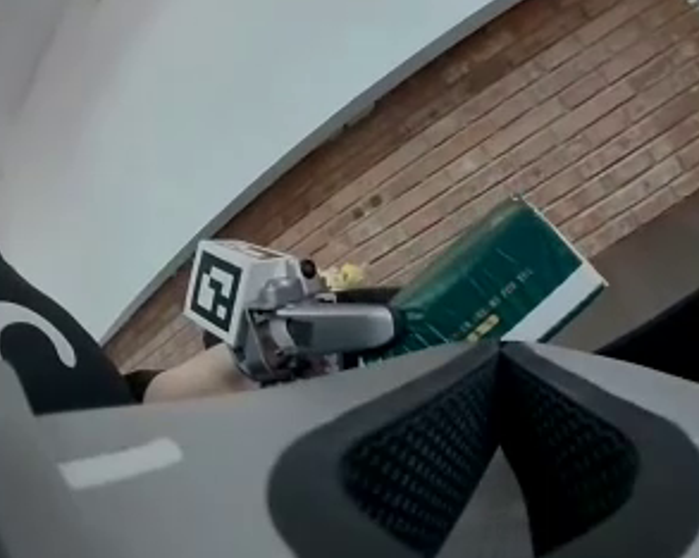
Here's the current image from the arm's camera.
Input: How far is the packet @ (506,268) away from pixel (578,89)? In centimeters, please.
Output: 61.6 centimeters
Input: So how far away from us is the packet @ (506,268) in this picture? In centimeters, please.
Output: 18.9 centimeters
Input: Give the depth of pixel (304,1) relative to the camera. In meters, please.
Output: 0.673 meters
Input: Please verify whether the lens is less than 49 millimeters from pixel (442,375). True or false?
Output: false
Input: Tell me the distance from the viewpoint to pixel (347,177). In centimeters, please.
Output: 85.9 centimeters
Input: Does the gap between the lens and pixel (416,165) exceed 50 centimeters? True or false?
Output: true
